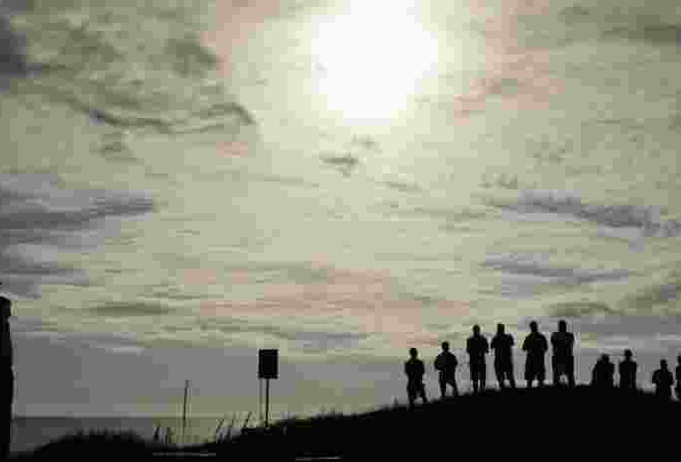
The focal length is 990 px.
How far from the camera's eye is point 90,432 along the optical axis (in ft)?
89.6

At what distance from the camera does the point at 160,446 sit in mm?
26928

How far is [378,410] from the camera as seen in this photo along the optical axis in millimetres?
38489

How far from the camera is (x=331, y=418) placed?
37.8 metres

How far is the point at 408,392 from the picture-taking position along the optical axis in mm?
36737

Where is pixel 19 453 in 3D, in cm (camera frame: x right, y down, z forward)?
(-893, 619, 2756)

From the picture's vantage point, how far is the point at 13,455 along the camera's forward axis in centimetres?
2472

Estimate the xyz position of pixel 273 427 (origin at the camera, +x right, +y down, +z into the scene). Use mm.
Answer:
(-2208, 6456, 32468)

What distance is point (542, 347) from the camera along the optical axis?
3210 centimetres

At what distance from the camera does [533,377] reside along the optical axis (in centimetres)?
3254

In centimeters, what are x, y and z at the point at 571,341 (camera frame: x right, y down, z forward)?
(743, 356, 3181)

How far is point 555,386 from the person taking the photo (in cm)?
3351

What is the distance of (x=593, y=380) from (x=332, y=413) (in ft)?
35.2
